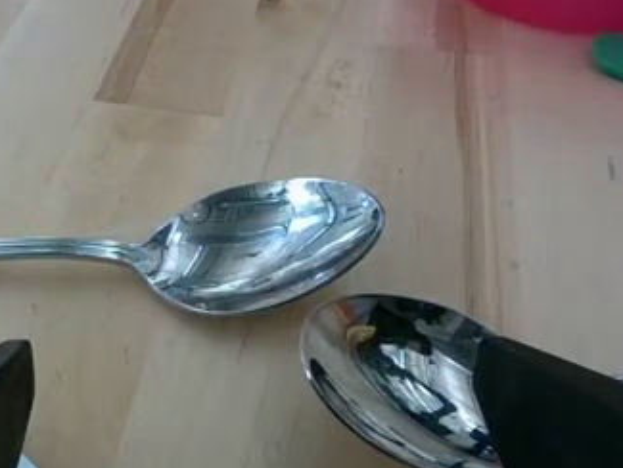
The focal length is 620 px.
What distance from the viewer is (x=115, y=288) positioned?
15.9 centimetres

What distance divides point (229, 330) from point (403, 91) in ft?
0.347

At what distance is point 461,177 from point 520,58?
62 millimetres

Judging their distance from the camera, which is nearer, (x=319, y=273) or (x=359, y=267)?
(x=319, y=273)

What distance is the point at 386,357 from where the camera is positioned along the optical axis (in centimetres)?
13.7

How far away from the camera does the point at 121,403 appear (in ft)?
0.462

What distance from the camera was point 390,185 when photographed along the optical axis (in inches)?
7.49

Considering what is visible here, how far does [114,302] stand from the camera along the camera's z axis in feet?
0.514

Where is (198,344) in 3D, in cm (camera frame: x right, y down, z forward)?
(-2.8, 2.8, 15.3)

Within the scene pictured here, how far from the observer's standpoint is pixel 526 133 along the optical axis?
0.209 metres

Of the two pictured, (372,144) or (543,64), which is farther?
(543,64)

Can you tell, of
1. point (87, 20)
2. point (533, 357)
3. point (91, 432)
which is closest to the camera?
point (533, 357)

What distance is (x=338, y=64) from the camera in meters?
0.221

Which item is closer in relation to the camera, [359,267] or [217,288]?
[217,288]

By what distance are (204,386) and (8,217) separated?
0.078m

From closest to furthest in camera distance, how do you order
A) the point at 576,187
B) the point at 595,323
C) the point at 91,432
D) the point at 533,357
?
the point at 533,357 < the point at 91,432 < the point at 595,323 < the point at 576,187

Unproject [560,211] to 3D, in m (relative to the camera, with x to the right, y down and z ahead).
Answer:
(0.069, -0.006, 0.191)

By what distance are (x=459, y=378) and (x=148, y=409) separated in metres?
0.070

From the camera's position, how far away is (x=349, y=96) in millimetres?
212

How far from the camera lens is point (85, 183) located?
17.9cm

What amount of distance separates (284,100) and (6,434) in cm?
14.6

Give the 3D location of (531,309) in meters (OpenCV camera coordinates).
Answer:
(0.055, 0.020, 0.170)
